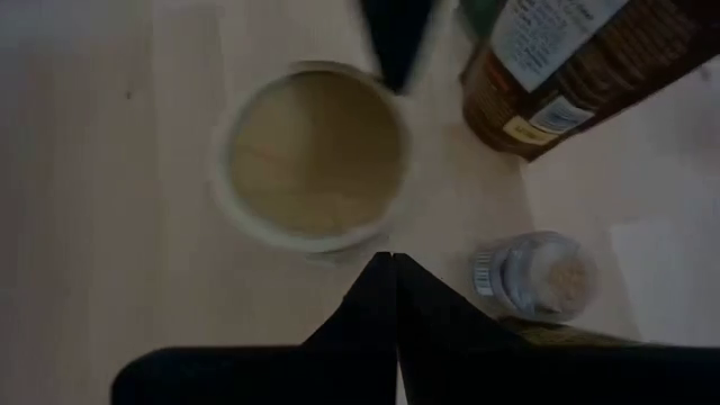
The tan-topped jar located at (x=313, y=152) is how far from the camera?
The camera is 10.8 centimetres from the tan-topped jar located at (x=313, y=152).
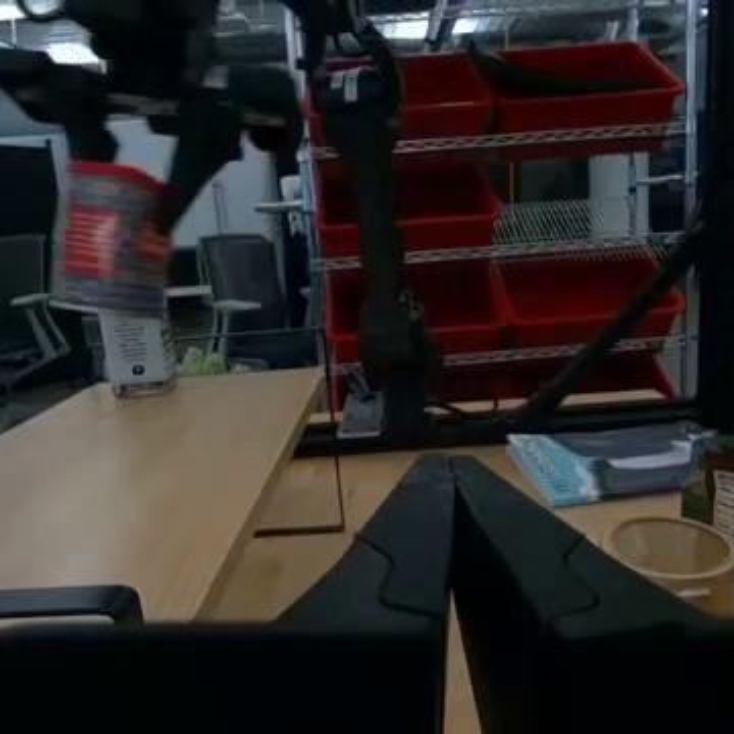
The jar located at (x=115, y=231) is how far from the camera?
The camera is 37.6 centimetres from the jar located at (x=115, y=231).
